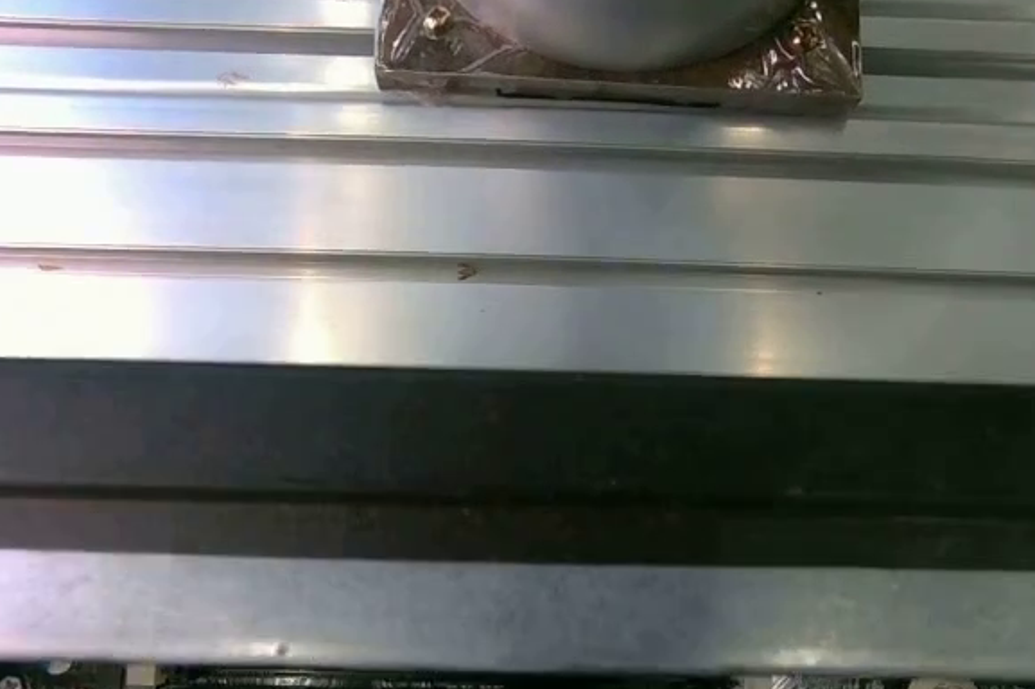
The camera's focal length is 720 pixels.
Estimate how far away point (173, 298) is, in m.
0.23
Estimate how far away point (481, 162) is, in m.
0.23
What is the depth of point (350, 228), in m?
0.23
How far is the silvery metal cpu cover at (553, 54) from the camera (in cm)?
23.6
